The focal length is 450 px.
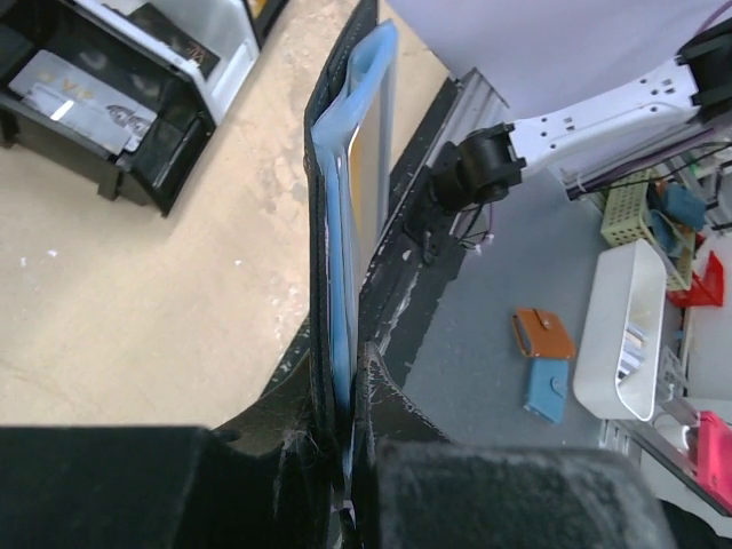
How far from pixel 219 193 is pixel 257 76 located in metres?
0.17

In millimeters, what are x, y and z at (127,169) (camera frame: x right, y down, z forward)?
(-202, -90, 364)

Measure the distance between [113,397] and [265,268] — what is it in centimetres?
19.3

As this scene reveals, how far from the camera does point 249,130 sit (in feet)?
1.72

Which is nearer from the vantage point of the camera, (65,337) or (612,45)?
(65,337)

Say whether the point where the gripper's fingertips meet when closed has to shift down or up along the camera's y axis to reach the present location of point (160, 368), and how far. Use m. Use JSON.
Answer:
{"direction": "down", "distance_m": 0.059}

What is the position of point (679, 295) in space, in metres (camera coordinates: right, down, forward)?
(1.982, 0.111, 2.830)

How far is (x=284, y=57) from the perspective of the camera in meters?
0.58

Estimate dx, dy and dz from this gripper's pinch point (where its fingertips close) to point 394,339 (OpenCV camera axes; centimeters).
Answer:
(3.6, 5.1, 41.1)

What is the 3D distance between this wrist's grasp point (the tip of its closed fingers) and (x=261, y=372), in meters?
0.34

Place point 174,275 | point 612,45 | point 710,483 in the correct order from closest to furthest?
point 174,275 < point 612,45 < point 710,483

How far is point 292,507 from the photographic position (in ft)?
0.17

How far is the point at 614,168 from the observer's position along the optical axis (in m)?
0.81

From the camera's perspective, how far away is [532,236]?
775 millimetres

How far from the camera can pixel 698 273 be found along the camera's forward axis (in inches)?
106.95

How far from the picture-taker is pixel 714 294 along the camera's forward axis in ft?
9.06

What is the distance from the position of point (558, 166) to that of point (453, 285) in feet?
1.37

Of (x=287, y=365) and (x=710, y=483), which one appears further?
(x=710, y=483)

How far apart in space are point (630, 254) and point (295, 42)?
26.51 inches

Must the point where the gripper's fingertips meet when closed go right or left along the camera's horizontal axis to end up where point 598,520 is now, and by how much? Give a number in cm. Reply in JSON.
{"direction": "right", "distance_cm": 2.4}

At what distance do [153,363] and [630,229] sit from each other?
0.84m

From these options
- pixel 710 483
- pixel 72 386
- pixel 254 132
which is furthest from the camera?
pixel 710 483

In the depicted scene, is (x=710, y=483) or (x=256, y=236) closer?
(x=256, y=236)

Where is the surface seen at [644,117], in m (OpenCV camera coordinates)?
(0.299, -0.177, 0.482)

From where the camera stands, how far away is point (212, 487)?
1.37 inches

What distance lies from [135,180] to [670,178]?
1087 millimetres

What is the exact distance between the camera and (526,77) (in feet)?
2.54
